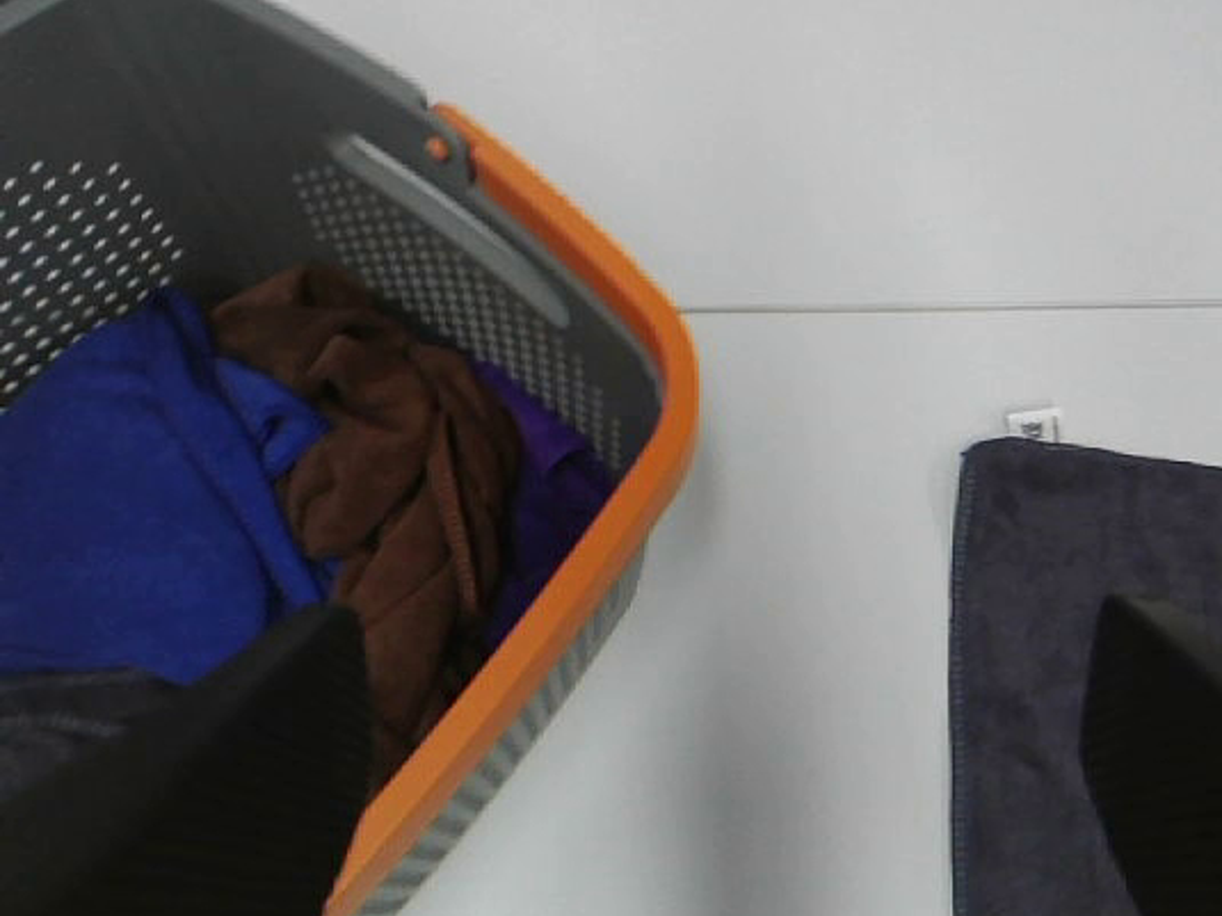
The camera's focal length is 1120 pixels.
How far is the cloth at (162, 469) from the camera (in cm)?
44.1
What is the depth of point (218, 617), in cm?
41.3
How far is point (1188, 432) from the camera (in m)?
0.541
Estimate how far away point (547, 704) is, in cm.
40.8
